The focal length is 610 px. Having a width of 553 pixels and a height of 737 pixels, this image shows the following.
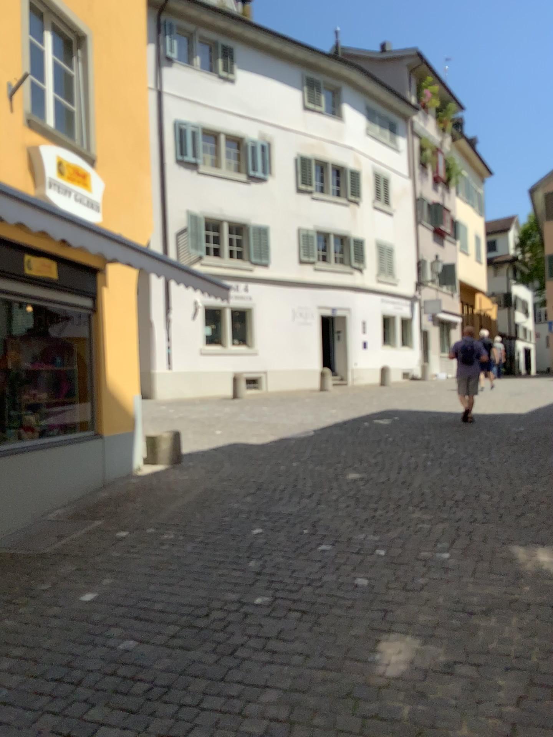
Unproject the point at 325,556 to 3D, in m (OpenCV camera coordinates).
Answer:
(0.35, 1.37, 4.39)

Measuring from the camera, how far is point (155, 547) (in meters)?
4.80

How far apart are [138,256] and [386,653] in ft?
10.2

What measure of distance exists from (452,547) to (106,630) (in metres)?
2.49

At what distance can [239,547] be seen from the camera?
4.67 metres

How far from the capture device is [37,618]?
3598mm

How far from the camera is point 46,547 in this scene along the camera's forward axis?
5.00 metres

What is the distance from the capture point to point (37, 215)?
342 cm

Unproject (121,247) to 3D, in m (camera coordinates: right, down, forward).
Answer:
(-1.12, -0.85, 4.33)

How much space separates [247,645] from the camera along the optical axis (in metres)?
3.15

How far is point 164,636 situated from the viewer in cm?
330

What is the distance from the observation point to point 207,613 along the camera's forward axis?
3557 mm

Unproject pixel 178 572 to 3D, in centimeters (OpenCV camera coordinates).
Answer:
(-69, 144, 422)

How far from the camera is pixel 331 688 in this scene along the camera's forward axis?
2.72 metres

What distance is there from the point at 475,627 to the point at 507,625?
0.17 m
